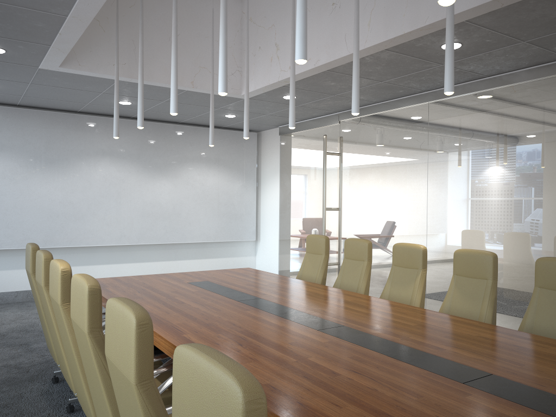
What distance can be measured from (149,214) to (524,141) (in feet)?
22.5

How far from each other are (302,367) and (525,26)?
12.6 ft

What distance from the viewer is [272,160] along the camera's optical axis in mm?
10767

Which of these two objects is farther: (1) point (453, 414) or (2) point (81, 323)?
(2) point (81, 323)

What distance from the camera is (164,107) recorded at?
8.51 m

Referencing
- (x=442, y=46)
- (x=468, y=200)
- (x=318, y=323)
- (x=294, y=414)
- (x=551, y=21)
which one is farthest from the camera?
(x=468, y=200)

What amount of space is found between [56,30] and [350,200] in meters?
5.40

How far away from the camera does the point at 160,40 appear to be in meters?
6.74

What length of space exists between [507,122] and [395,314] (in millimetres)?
3437

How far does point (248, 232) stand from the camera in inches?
433

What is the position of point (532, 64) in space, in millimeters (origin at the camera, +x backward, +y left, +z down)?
(-5718, -3027, -1705)

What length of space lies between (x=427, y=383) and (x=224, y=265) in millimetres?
8665

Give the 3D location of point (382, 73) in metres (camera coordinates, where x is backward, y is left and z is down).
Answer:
(-6.17, -1.34, -1.73)

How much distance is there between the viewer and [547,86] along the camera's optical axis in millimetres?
5681

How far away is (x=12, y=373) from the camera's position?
5.06 meters

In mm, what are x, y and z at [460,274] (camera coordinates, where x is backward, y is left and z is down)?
(-4604, -1747, 631)

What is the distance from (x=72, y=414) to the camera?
13.5 ft

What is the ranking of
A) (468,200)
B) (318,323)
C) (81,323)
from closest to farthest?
1. (81,323)
2. (318,323)
3. (468,200)

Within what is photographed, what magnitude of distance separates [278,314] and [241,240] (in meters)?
6.93

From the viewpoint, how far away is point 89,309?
244cm

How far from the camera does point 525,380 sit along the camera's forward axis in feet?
8.31

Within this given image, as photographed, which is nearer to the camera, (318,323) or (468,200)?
(318,323)

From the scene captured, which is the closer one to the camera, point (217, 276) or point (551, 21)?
point (551, 21)
